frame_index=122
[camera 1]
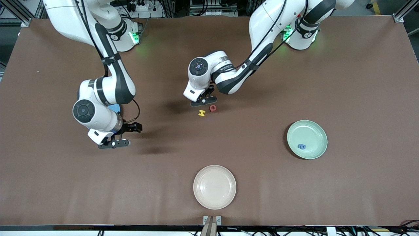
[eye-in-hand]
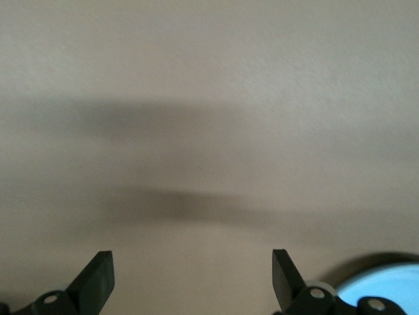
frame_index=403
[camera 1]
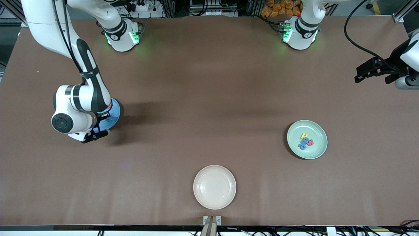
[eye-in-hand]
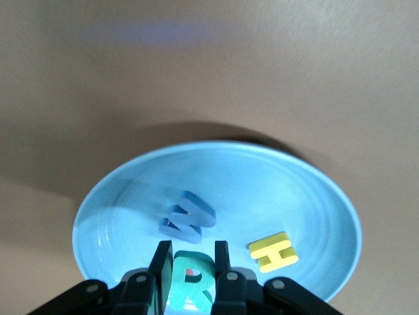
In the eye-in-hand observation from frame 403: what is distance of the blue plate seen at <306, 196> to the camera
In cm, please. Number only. 18.2
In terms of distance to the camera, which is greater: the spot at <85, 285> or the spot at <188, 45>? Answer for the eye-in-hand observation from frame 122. spot at <188, 45>
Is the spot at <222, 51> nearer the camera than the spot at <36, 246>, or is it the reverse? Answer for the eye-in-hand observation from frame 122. spot at <222, 51>
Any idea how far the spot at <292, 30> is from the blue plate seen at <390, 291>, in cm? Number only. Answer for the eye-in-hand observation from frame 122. 26.2
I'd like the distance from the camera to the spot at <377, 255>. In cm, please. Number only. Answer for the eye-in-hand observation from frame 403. 21.7
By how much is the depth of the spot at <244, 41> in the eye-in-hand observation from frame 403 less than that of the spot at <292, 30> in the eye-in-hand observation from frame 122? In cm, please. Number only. 8.6
